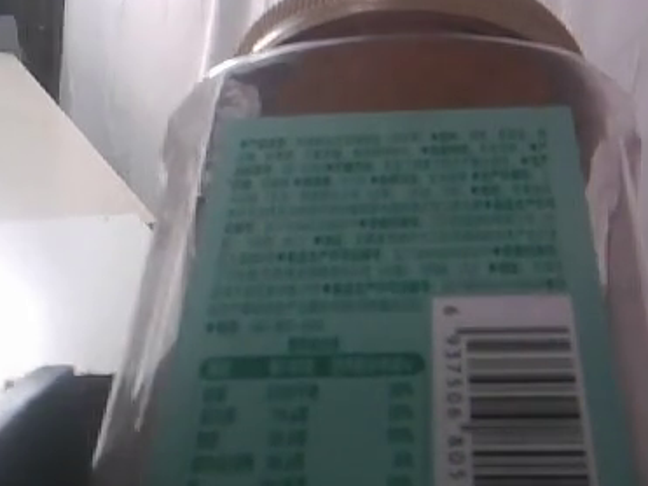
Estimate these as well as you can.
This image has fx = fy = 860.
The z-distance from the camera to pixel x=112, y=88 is 70.7 inches.
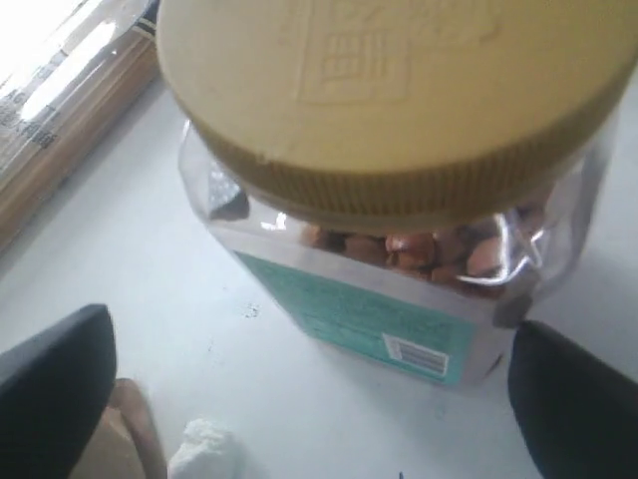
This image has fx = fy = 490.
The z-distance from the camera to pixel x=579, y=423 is 3.7 inches.
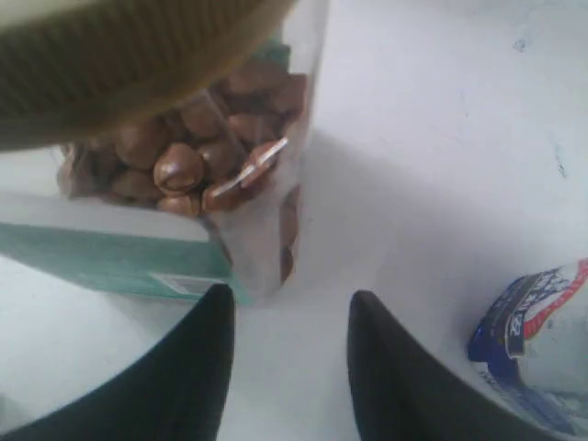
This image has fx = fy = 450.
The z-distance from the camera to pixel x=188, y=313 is 3.9 inches.
